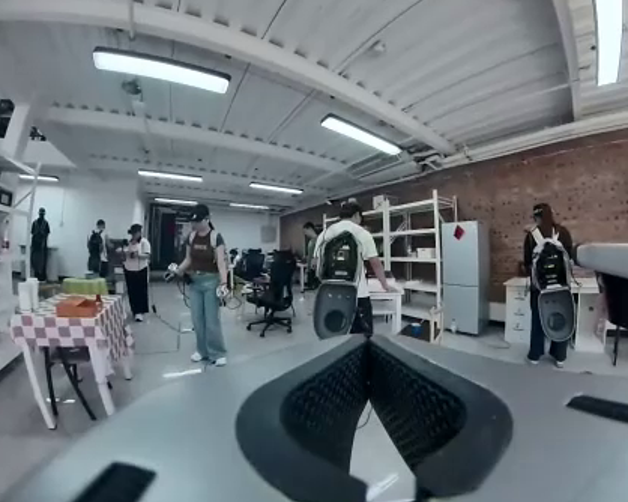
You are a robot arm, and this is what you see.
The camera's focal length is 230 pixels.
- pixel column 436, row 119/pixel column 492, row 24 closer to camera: Pixel column 492, row 24.
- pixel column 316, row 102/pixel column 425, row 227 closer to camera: Pixel column 316, row 102.
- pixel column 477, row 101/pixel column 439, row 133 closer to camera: Pixel column 477, row 101.
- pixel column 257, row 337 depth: 10.0 feet.
